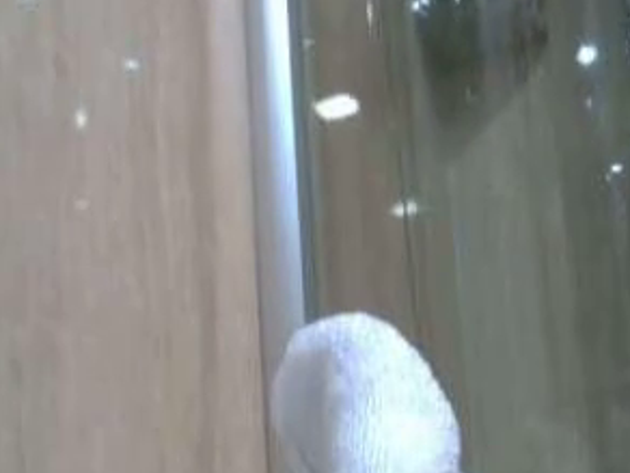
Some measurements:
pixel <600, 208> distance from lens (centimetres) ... 55
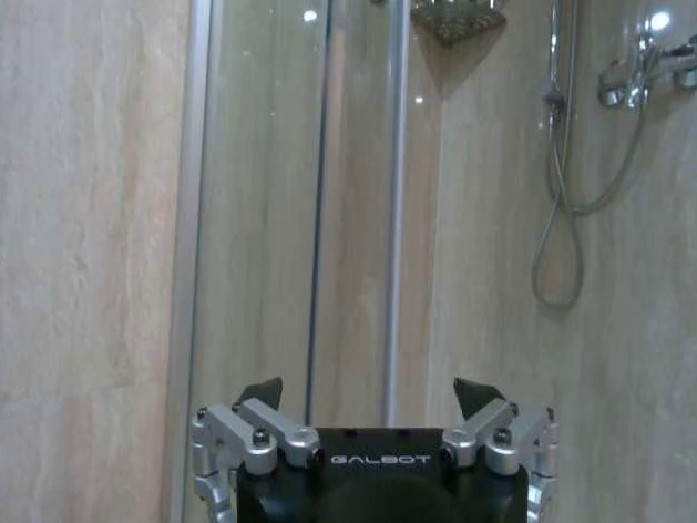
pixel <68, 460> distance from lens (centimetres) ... 58
